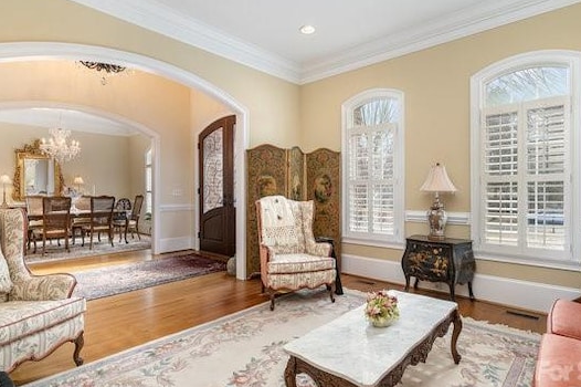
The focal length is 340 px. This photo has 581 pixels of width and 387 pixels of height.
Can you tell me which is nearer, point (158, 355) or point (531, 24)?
point (158, 355)

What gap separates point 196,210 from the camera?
7.20 m

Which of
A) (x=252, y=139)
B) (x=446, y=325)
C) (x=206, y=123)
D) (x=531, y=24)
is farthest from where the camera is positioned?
(x=206, y=123)

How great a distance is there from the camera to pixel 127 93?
643cm

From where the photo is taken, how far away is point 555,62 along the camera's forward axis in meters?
3.40

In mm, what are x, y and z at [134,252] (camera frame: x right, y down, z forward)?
(-3138, 1187, 6862)

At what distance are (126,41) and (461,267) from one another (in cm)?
442

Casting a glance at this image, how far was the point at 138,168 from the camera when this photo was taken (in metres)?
10.4

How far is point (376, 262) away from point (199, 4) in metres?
3.96

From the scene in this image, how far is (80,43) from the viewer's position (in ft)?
10.9

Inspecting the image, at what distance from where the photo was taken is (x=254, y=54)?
16.2 feet

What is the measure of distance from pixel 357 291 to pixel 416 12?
343cm

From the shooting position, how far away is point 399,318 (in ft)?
7.44

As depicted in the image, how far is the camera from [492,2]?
3.65m

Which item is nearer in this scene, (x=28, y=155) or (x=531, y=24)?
(x=531, y=24)

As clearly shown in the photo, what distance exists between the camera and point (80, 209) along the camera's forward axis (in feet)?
28.0

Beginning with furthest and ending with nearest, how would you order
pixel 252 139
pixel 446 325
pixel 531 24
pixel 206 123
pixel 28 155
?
pixel 28 155, pixel 206 123, pixel 252 139, pixel 531 24, pixel 446 325

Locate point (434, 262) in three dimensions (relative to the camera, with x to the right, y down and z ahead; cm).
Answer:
(164, 78, 382)

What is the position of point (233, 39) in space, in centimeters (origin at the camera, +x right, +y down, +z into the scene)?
(-77, -209, 457)

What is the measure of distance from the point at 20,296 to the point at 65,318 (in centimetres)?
47

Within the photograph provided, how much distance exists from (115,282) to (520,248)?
5057 millimetres

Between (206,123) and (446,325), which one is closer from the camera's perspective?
(446,325)

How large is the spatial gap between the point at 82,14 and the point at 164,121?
3558 mm
